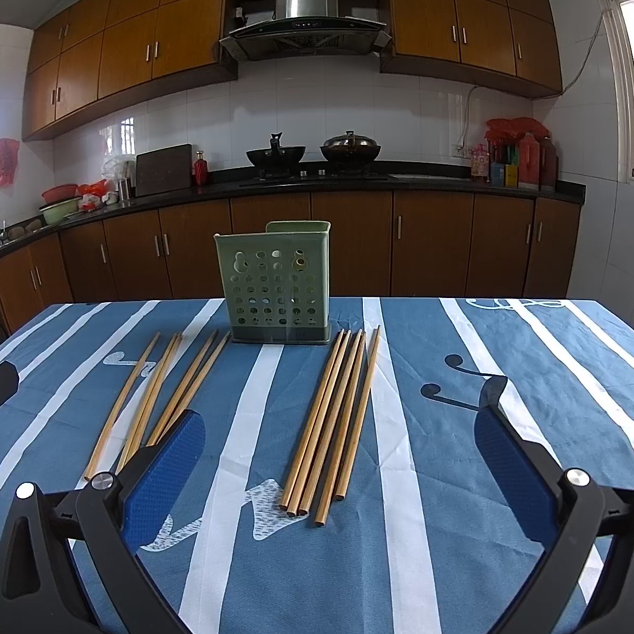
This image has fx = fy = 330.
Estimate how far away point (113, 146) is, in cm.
162.5
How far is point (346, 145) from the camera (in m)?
1.462
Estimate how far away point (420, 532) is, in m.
0.182
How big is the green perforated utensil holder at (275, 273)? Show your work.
Real span ≈ 15.5 cm
Opposite edges: (272, 221), (272, 343)
Span in pixels = 343 - 221 = 122 px
